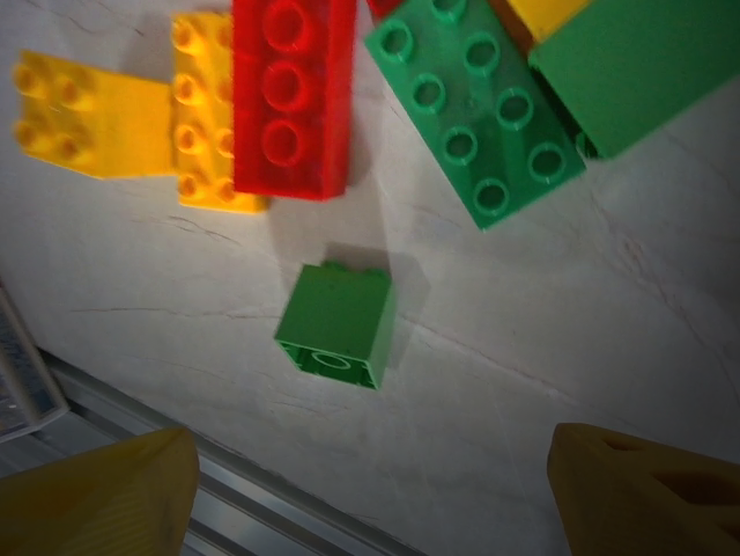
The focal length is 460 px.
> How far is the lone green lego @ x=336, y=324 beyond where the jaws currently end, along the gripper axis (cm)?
5.3 cm forward.
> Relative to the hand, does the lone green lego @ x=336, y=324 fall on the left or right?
Left.
